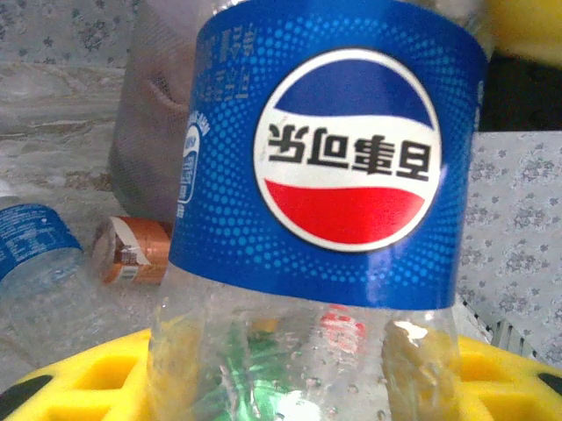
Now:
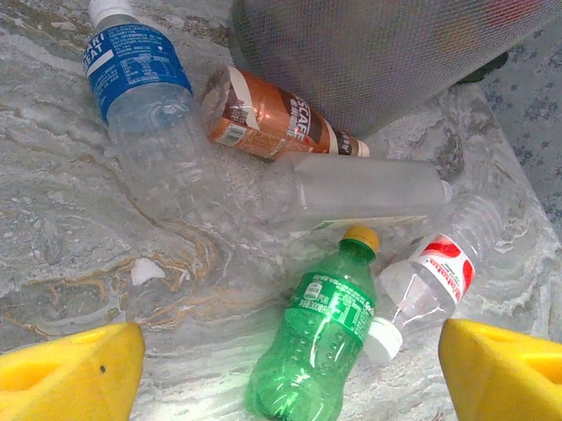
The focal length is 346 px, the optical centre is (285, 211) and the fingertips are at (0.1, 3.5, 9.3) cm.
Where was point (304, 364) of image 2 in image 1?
out of view
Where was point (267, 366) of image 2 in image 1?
out of view
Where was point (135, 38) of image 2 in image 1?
[19, 218]
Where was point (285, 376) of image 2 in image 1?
out of view
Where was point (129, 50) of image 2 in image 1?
[14, 230]
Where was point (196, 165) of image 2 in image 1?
[95, 316]
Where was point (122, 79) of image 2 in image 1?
[9, 258]
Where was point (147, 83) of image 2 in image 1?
[36, 255]
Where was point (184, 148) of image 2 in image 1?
[81, 304]
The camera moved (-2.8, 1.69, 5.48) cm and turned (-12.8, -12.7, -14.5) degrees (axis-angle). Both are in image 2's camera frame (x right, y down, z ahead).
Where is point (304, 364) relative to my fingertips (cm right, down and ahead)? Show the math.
In image 1: out of view, so can't triangulate
Estimated depth ≈ 21.6 cm
Right of the camera = (x - centre x) * depth / focal length = (304 - 285) * 21.6 / 346 = 1.2 cm
Down from the camera = (y - centre y) * depth / focal length = (364 - 211) * 21.6 / 346 = 9.6 cm
Offset = (right, down, depth) - fingertips = (1.2, 9.6, 21.6) - (0.1, 3.5, 9.3) = (1.1, 6.1, 12.3) cm
If I closed now, would that point be between the fingertips? no
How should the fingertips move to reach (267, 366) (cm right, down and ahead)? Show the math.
In image 1: out of view, so can't triangulate
Estimated depth ≈ 22.1 cm
Right of the camera = (x - centre x) * depth / focal length = (267 - 285) * 22.1 / 346 = -1.1 cm
Down from the camera = (y - centre y) * depth / focal length = (366 - 211) * 22.1 / 346 = 9.9 cm
Offset = (right, down, depth) - fingertips = (-1.1, 9.9, 22.1) - (0.1, 3.5, 9.3) = (-1.2, 6.4, 12.8) cm
If I closed now, would that point be between the fingertips? no
